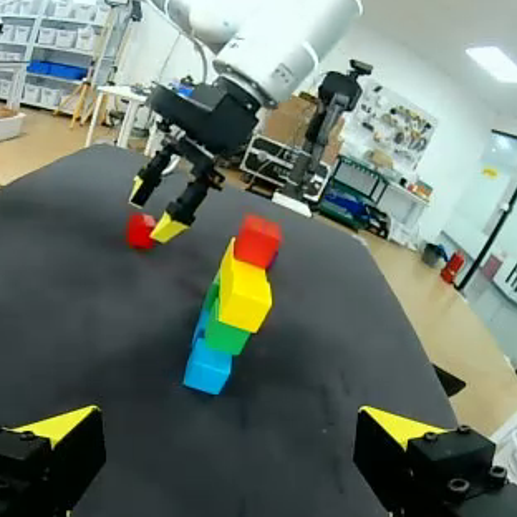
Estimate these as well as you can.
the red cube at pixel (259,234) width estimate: 3 centimeters
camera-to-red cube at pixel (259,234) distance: 28 centimeters
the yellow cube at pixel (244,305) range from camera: 25 centimeters
